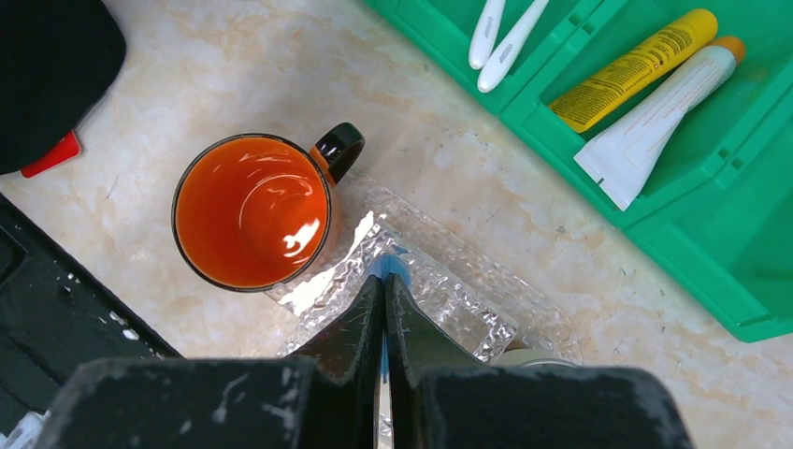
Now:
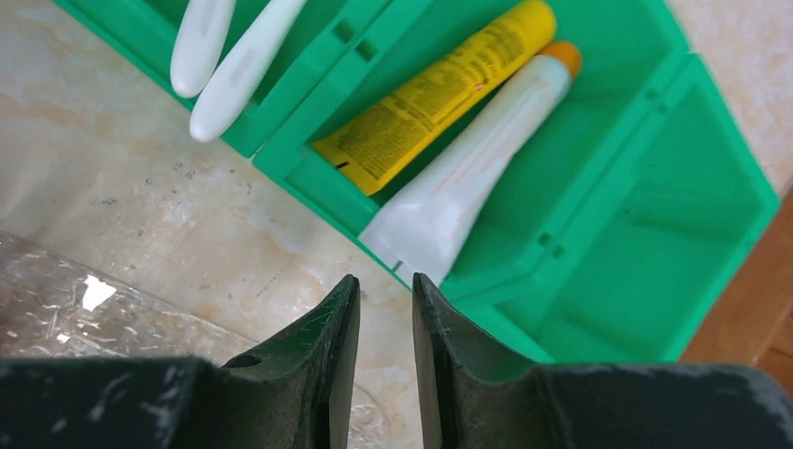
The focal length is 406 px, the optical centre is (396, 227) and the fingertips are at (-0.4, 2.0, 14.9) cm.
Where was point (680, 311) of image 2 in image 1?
out of view
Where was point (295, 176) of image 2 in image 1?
[528, 121]
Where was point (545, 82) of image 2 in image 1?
[712, 60]
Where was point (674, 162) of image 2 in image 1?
out of view
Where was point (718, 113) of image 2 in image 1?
out of view
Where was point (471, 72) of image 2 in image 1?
[650, 57]
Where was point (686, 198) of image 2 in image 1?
out of view
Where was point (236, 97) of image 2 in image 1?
[502, 69]
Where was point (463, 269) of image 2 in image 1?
[652, 189]
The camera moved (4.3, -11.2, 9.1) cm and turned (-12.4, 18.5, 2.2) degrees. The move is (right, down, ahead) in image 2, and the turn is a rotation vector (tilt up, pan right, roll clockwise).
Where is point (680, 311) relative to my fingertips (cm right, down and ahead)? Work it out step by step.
In image 1: out of view, so can't triangulate
Depth by eye ≈ 23.5 cm
Right of the camera ≈ 16.7 cm
Down from the camera ≈ 5.0 cm
Offset = (right, down, depth) - fingertips = (16.7, 5.0, 23.5) - (-0.4, 2.0, 14.9) = (17.1, 3.0, 8.6) cm
Would the fingertips close on that exact spot? no
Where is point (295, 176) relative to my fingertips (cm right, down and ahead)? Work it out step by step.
In image 1: (528, 121)
Lens distortion: small
Corrected for the turn = (528, 121) rotated by (12.4, -18.5, -2.2) degrees = (391, 25)
Shift in y = 25 - 176 = -151 px
Pixels from centre = 25 - 227 = -202 px
Depth = (focal length * move down - pixels from centre * move ahead) / shift = (406 * (-11.2) - (-202) * 9.1) / (-151) = (-4547.2 - (-1838.2)) / (-151) = -2709 / (-151) = 17.9 cm
Right of the camera = (x - centre x) * depth / focal length = (295 - 396) * 17.9 / 406 = -4.5 cm
Down from the camera = (y - centre y) * depth / focal length = (176 - 227) * 17.9 / 406 = -2.2 cm
Offset = (right, down, depth) - fingertips = (-4.5, -2.2, 17.9) - (-0.4, 2.0, 14.9) = (-4.1, -4.2, 3.0) cm
Would the fingertips close on that exact spot? no
